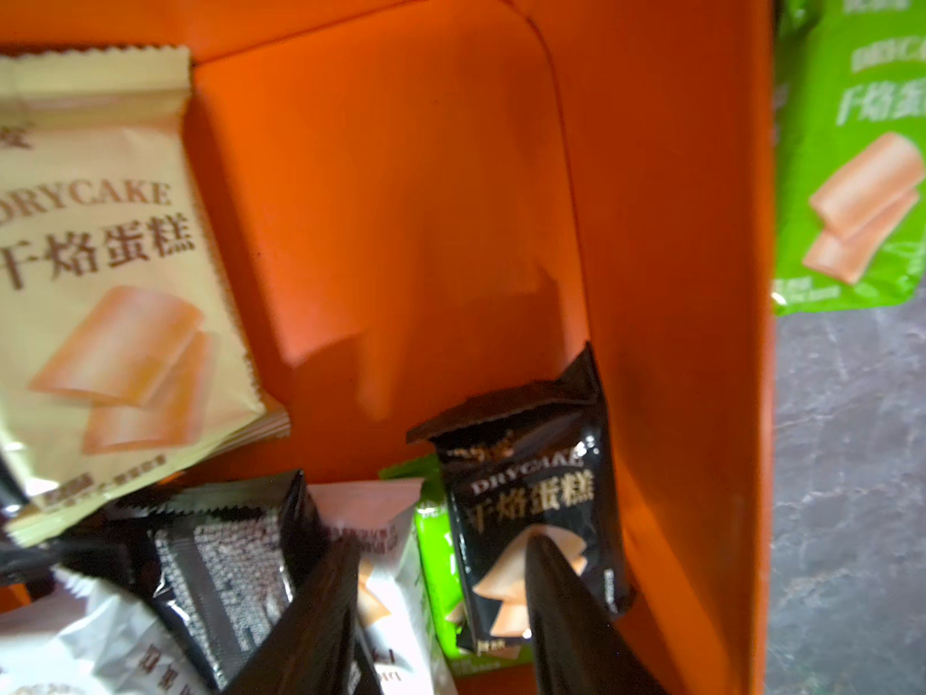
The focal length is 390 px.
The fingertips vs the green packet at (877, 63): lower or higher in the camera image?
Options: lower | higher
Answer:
lower
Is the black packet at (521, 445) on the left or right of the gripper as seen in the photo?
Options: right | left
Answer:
right
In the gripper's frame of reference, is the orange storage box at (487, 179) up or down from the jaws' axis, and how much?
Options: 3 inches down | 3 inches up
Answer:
3 inches up
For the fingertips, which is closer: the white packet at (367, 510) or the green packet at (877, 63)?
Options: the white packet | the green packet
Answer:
the white packet
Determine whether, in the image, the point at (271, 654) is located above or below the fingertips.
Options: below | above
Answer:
below
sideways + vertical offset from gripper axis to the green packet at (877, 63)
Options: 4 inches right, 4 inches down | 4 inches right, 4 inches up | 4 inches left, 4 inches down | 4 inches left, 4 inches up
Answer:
4 inches right, 4 inches up
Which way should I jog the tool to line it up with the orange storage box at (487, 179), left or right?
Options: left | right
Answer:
right
